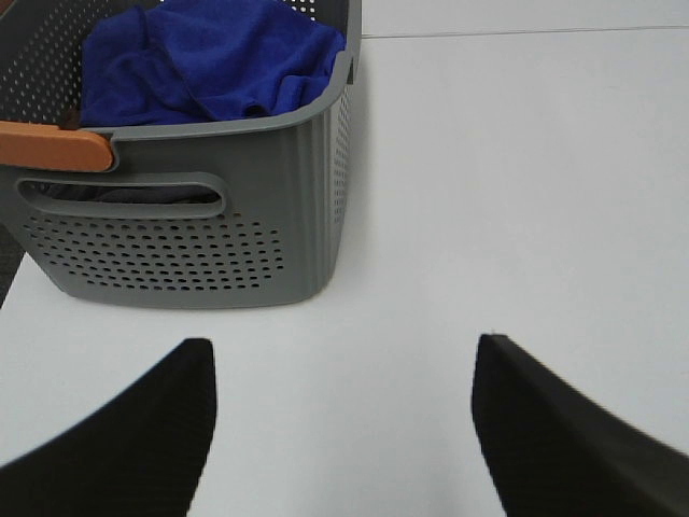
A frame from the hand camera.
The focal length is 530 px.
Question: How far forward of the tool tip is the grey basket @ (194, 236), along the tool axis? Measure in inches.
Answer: I'd say 8.8 inches.

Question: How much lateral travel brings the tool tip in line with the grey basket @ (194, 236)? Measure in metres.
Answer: Should be 0.093 metres left.

